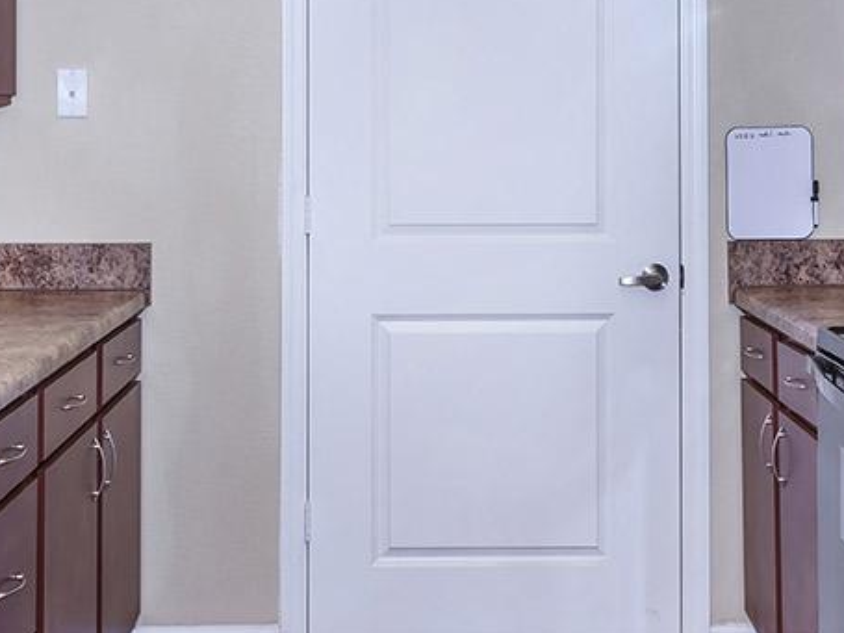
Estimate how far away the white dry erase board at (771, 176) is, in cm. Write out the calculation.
Edges: (771, 126), (771, 241)
Physical size ≈ 27.9 cm
Size in the image = 241 - 126 = 115 px
Focal length ≈ 1320 px
Distance = focal length * physical size / size in the image = 1320 * 27.9 / 115 = 320.2 cm
